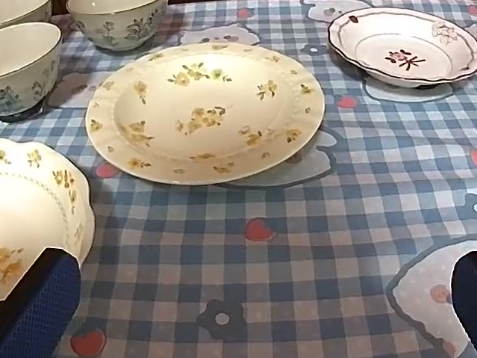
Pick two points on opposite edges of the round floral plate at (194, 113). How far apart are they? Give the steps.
True span ≈ 20.5 cm
Opposite edges: (86, 126), (324, 100)
Span in the image = sqrt((324 - 86)^2 + (126 - 100)^2) = 239 px
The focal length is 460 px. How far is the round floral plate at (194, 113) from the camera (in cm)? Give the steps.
Distance = focal length * true span / span in the image = 460 * 20.5 / 239 = 39.5 cm
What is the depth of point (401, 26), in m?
0.555
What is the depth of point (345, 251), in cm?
30.9
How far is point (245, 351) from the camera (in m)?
0.250
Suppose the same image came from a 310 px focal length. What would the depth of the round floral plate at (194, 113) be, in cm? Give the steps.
Distance = focal length * true span / span in the image = 310 * 20.5 / 239 = 26.6 cm
